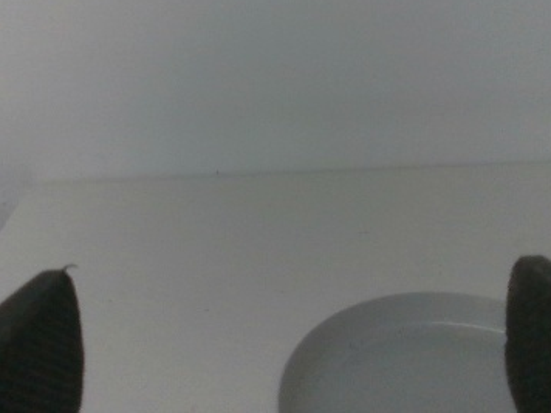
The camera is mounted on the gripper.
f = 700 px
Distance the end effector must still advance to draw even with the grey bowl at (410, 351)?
0.241 metres
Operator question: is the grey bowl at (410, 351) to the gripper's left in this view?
no
